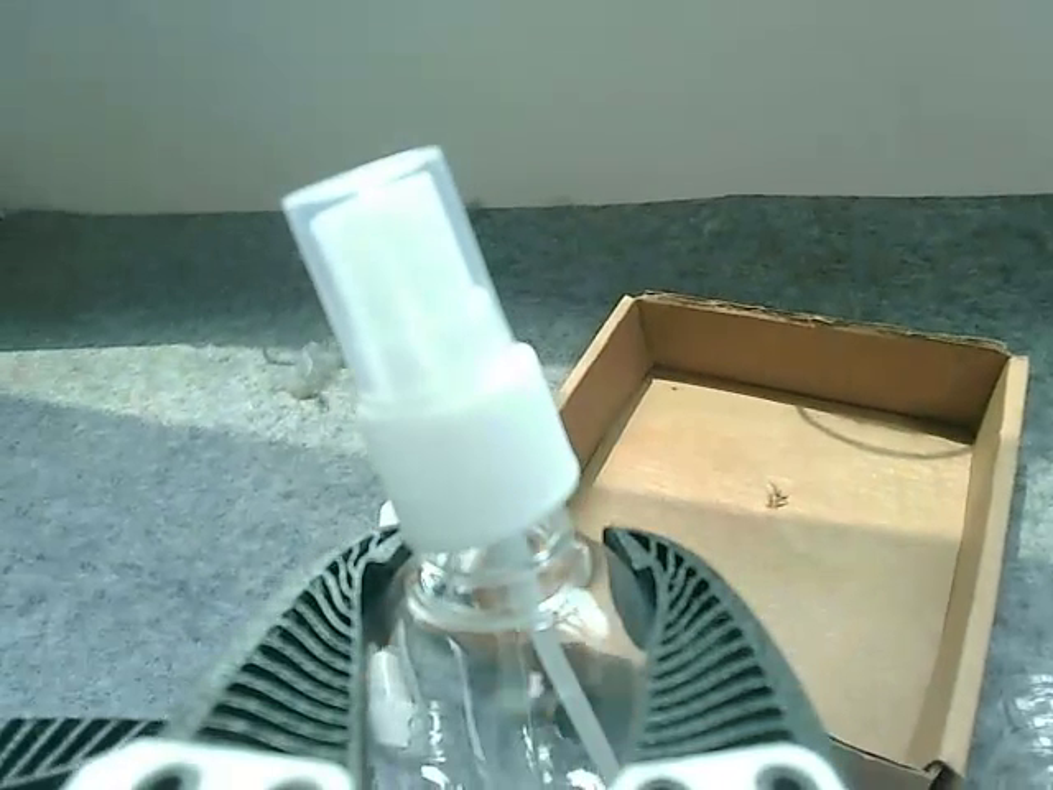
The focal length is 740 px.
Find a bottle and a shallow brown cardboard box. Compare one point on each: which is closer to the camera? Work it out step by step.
Bottle: pixel (505, 659), depth ≈ 9.8 cm
Shallow brown cardboard box: pixel (828, 460), depth ≈ 29.4 cm
Compare the depths: 9.8 < 29.4
Closer: bottle
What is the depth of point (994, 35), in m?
0.341
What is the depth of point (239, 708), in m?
0.078
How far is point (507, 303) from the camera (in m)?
0.412
